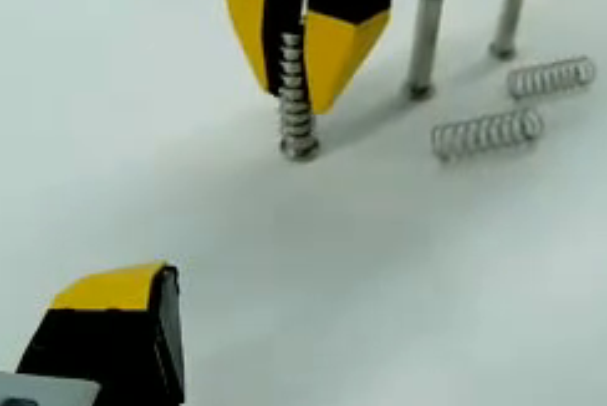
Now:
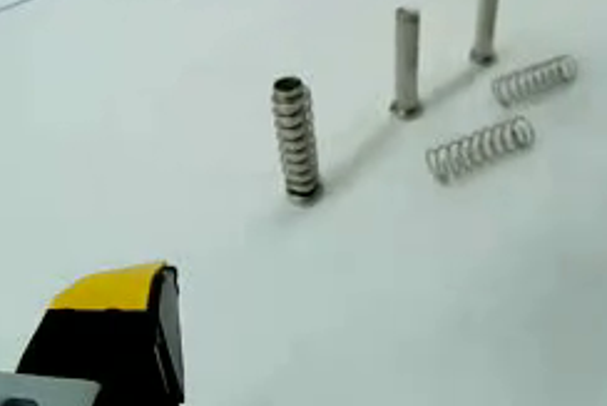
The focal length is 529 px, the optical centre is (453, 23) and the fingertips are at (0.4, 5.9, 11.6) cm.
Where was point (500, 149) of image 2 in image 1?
[507, 138]
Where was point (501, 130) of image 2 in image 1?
[510, 119]
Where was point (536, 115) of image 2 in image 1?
[547, 112]
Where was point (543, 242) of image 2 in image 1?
[544, 233]
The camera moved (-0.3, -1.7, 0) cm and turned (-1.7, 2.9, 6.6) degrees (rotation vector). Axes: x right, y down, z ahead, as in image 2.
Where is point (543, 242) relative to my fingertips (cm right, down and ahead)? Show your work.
Same point in image 1: (544, 233)
Lens distortion: too large to triangulate
Estimated depth ≈ 20.3 cm
Right of the camera ≈ 3.7 cm
Down from the camera ≈ 9.0 cm
From the fingertips = (right, down, depth) - fingertips = (3.7, 9.0, 20.3) - (0.4, 5.9, 11.6) = (3.3, 3.1, 8.7) cm
Between the fingers? no
